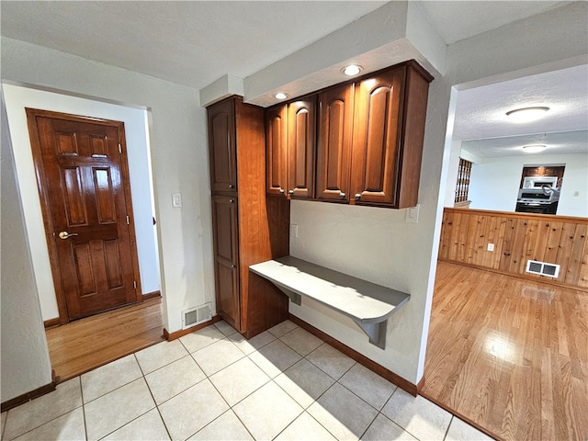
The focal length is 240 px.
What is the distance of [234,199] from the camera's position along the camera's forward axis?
208 cm

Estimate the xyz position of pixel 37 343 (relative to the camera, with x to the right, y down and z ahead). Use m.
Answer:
(-1.75, 0.84, 1.64)

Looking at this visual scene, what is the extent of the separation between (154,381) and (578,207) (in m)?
8.90

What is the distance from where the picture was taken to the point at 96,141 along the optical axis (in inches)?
96.7

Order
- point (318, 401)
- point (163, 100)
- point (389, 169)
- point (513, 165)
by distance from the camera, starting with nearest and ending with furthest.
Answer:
point (389, 169) → point (318, 401) → point (163, 100) → point (513, 165)

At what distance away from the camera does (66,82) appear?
1.60m

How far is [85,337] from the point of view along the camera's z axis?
230 cm

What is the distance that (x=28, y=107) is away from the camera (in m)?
2.12

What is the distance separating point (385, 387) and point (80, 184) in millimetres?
3303

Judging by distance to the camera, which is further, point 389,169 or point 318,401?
point 318,401

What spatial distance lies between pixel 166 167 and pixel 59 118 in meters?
1.22

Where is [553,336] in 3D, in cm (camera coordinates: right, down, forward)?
(257, 115, 238)

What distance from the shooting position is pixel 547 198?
6133 millimetres

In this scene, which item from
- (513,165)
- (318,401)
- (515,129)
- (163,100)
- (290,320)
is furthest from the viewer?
(513,165)

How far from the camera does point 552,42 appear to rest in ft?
3.59

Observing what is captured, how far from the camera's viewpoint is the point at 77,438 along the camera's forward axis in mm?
1402

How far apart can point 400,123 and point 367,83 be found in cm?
32

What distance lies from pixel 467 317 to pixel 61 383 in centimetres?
379

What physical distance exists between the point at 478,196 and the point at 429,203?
715 centimetres

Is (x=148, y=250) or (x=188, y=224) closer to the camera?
(x=188, y=224)

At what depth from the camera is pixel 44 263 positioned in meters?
2.32

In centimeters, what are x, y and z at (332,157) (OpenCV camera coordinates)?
(25, -42, 161)

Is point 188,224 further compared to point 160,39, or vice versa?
point 188,224
